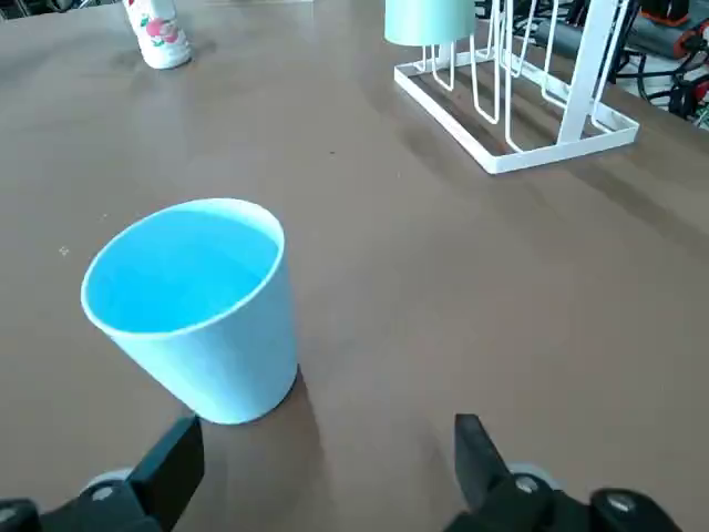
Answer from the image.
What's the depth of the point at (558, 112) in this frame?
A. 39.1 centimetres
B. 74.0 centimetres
A
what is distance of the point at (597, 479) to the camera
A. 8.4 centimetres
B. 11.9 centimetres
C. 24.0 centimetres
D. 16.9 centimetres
D
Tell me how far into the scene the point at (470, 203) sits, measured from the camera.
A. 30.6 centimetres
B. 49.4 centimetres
A
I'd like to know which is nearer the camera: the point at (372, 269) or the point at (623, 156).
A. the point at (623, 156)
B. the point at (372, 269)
B
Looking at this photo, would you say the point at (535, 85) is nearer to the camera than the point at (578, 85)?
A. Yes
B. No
B
